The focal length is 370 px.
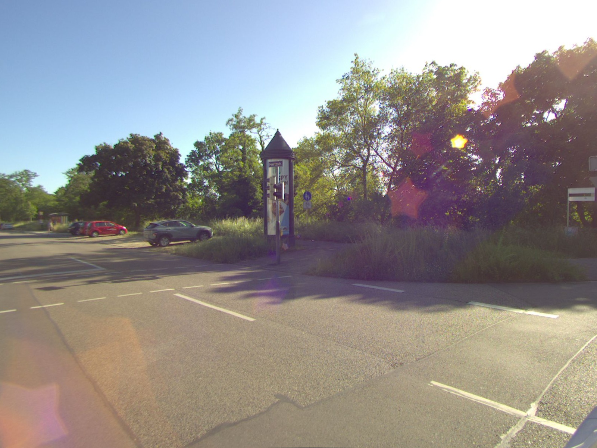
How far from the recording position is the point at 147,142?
1785 inches

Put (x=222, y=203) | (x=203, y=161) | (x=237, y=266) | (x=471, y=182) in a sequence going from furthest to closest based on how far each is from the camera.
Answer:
(x=203, y=161) > (x=222, y=203) > (x=471, y=182) > (x=237, y=266)

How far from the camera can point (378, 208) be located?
25604mm

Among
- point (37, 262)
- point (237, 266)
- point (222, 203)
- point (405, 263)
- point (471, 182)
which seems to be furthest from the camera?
point (222, 203)

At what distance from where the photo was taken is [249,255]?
14877mm

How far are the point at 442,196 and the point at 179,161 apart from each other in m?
36.7

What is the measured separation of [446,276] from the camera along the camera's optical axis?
9.55 m

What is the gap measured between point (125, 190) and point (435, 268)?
41923 mm

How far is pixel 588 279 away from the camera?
367 inches

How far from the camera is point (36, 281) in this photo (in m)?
9.81

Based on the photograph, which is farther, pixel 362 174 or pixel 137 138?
pixel 137 138

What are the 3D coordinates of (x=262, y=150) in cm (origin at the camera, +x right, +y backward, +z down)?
(-166, -1735, -332)

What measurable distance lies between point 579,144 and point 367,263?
17686 mm

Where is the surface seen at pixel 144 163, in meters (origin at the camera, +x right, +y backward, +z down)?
(-18.77, -46.07, -7.13)

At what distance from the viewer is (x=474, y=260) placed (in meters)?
9.75

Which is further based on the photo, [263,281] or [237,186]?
[237,186]

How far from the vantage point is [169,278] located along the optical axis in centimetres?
993

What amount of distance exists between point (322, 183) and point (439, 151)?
28.1 feet

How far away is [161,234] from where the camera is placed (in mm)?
23312

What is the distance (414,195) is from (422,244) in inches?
549

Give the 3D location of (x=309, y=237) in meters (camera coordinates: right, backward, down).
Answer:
(0.66, -21.64, 0.77)

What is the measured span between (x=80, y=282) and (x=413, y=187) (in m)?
20.8

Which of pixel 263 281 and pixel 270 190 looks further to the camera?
pixel 270 190
